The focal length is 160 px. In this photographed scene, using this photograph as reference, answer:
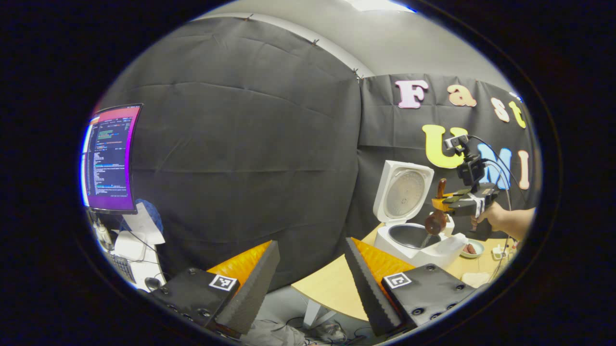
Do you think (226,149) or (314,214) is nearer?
(226,149)

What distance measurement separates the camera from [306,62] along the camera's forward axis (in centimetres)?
78.5

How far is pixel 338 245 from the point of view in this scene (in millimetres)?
1256

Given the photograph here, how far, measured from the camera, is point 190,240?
0.522 m

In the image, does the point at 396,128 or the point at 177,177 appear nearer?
the point at 177,177

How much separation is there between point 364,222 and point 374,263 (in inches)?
47.54

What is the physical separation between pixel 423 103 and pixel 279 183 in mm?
1283

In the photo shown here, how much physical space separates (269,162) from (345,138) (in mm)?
654

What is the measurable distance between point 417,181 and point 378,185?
2.000ft

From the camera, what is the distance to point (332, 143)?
1.041 m

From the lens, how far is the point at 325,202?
106.8 centimetres

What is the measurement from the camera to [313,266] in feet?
3.637

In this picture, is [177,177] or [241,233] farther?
[241,233]

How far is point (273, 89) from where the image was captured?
2.206ft

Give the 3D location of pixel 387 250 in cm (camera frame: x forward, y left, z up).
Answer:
(43.3, -27.9, -29.8)

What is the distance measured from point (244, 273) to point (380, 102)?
4.909ft

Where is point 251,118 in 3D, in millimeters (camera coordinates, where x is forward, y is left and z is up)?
(638, 267, 308)

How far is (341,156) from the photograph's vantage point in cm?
112.1

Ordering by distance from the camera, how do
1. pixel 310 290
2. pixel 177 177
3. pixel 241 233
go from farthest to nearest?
pixel 241 233, pixel 177 177, pixel 310 290

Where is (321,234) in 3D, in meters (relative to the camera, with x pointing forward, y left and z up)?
(1.095, -0.096, -0.501)

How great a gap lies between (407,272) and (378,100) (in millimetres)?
1477

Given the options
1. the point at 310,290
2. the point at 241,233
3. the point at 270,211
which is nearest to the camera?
the point at 310,290

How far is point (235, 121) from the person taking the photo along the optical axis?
58.9cm
